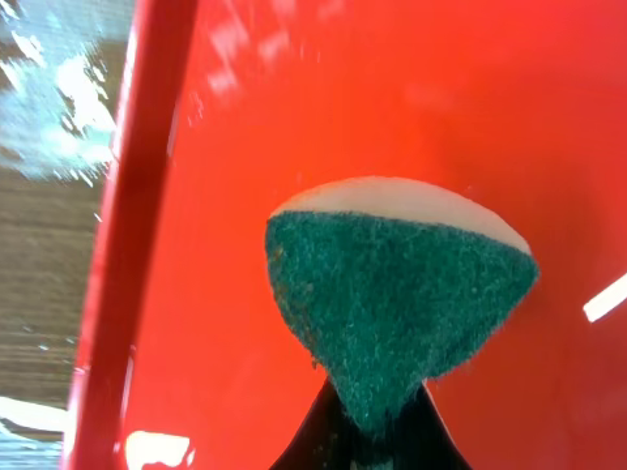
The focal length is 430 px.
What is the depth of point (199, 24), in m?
0.15
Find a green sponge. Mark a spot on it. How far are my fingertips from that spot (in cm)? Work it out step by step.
Where the fingertips would meet: pixel (371, 386), depth ≈ 9.5 cm
Green sponge: pixel (399, 291), depth ≈ 7.0 cm
Forward = object depth − fingertip depth = 7.0 − 9.5 = -2.5 cm
Right of the fingertips ≈ 0.5 cm
Down from the fingertips ≈ -2.5 cm
Straight-line distance = √(forward² + right² + down²) = √((-2.5)² + 0.5² + (-2.5)²) = 3.6 cm
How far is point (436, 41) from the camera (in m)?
0.16
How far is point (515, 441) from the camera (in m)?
0.18
